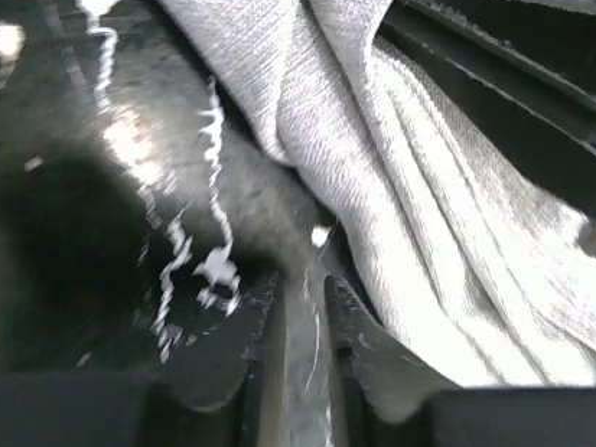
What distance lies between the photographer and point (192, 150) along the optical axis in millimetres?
140

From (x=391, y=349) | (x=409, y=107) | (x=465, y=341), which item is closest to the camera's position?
(x=391, y=349)

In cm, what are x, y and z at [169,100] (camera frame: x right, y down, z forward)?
(-3.1, -3.0, 13.5)

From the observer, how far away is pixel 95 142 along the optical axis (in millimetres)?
129

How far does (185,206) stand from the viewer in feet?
0.466

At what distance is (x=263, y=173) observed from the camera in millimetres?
150

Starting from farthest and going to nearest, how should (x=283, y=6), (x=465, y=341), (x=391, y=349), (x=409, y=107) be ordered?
(x=465, y=341), (x=409, y=107), (x=283, y=6), (x=391, y=349)

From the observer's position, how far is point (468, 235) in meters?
0.159

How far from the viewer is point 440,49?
0.388 ft

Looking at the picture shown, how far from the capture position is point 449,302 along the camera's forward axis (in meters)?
0.166

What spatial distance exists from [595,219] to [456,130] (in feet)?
0.143

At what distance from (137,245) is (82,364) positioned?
32 millimetres

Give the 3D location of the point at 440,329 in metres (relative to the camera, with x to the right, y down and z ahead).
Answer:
(0.043, 0.032, 0.169)

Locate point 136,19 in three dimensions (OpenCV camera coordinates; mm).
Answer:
(-37, -46, 128)

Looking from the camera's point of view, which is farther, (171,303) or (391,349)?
(171,303)

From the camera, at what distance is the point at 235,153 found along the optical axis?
0.477 ft

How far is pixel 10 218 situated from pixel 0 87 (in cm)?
2.8

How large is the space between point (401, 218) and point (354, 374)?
0.079 m

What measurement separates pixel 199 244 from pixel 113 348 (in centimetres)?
3.3

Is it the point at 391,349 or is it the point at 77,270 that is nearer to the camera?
the point at 391,349

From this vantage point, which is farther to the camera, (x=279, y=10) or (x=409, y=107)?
(x=409, y=107)

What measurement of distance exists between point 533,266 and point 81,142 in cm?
13.2

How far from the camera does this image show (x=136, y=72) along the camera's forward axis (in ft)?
0.428
